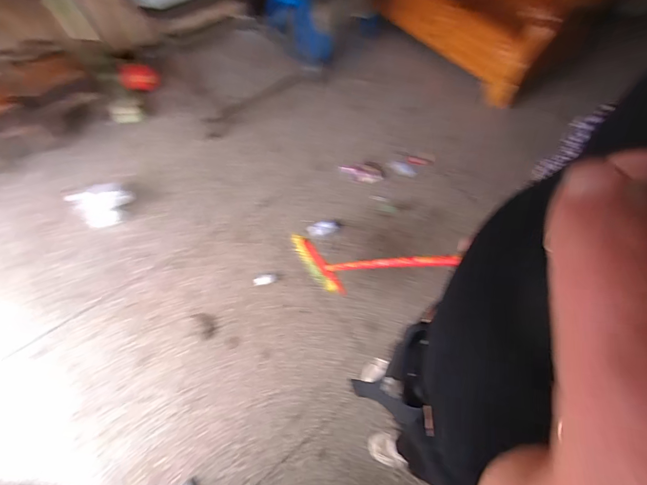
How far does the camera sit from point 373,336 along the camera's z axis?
4.389 ft

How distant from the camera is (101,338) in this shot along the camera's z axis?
1.38 m

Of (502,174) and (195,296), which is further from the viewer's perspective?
(502,174)

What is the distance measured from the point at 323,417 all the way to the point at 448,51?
83.11 inches

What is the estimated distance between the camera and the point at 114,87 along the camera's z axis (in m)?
1.98

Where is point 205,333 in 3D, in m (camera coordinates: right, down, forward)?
(-0.463, 0.359, 1.347)

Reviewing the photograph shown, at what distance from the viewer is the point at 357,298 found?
1409 millimetres

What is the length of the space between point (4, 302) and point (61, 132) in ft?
3.12

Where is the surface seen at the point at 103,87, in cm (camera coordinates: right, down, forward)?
(-128.4, -91.2, 195.7)

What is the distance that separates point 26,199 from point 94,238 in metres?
0.51

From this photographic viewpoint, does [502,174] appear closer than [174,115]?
Yes

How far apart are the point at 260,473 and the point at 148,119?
1.86 metres

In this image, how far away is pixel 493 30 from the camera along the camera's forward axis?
1724 mm

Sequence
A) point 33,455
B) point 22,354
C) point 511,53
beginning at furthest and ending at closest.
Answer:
point 511,53, point 22,354, point 33,455

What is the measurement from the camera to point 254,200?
1.65m

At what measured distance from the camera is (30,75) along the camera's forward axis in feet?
5.90

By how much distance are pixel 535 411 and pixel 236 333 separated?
3.864 ft

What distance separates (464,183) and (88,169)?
77.52 inches

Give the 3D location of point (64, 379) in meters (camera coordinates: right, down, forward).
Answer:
(-0.983, 0.518, 1.318)

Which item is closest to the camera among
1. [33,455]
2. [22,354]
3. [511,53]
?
[33,455]

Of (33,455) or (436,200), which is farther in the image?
(436,200)

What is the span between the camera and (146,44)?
2116 millimetres

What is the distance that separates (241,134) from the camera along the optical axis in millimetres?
1864
